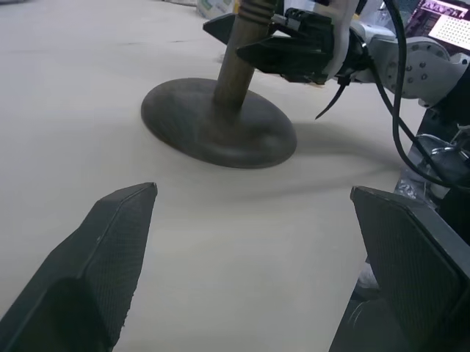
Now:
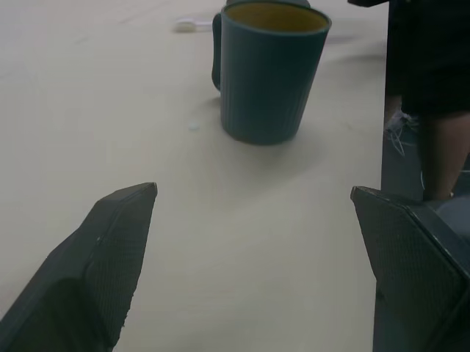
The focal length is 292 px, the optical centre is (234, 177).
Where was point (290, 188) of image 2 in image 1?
[276, 216]
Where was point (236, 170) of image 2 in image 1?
[230, 182]
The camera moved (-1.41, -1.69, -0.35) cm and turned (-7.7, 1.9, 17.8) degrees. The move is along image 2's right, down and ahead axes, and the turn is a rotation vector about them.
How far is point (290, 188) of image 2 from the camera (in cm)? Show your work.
In image 1: (276, 216)
Lens distortion: small
Without the rotation = (276, 216) rotated by (7.7, -1.9, -17.8) degrees = (270, 164)
Shift in y = 164 - 188 = -24 px
Pixels from centre = 164 - 177 = -13 px
Depth = (focal length * move down - pixels from centre * move ahead) / shift = (292 * (-1.69) - (-13) * (-0.35)) / (-24) = (-493.48 - 4.55) / (-24) = -498.03 / (-24) = 20.8 cm
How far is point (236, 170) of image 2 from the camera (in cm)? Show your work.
In image 1: (230, 182)
Lens distortion: small
Without the rotation = (230, 182) rotated by (7.7, -1.9, -17.8) degrees = (216, 146)
Shift in y = 146 - 170 = -24 px
Pixels from centre = 146 - 177 = -31 px
Depth = (focal length * move down - pixels from centre * move ahead) / shift = (292 * (-1.69) - (-31) * (-0.35)) / (-24) = (-493.48 - 10.85) / (-24) = -504.33 / (-24) = 21.0 cm
